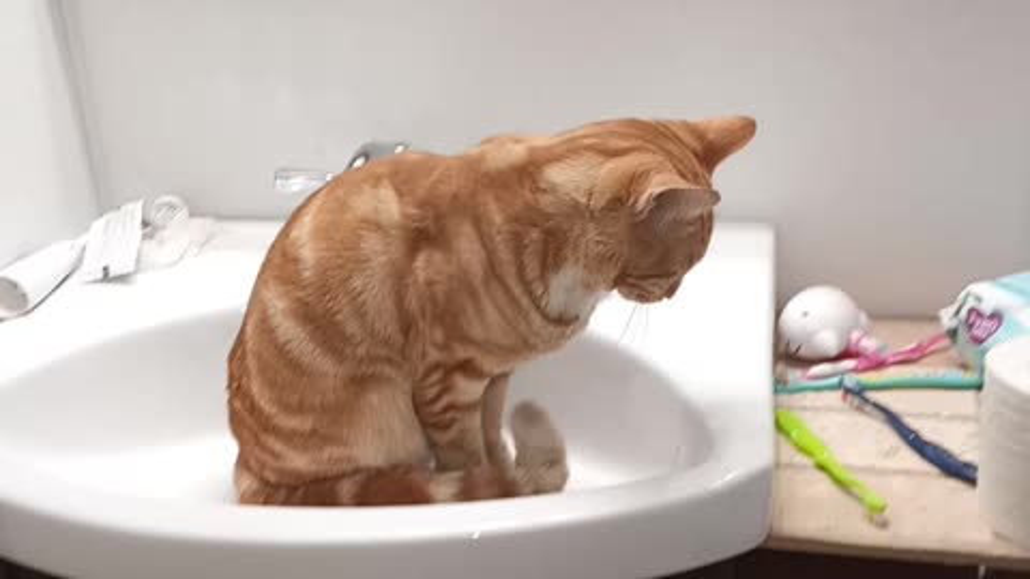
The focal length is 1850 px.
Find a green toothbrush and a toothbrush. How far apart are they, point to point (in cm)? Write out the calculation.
Green toothbrush: at (829, 464), depth ≈ 137.4 cm
Toothbrush: at (887, 380), depth ≈ 148.8 cm
Gap across the image ≈ 8.7 cm
Depth gap = 148.8 - 137.4 = 11.4 cm
Distance = √(gap across the image² + depth gap²) = √(8.7² + 11.4²) = 14.3 cm
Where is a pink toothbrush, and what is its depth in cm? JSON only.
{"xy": [878, 359], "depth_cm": 152.3}
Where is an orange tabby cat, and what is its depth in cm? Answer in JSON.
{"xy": [453, 307], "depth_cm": 130.4}
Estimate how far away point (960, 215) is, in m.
1.58
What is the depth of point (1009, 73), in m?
1.53
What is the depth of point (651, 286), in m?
1.29
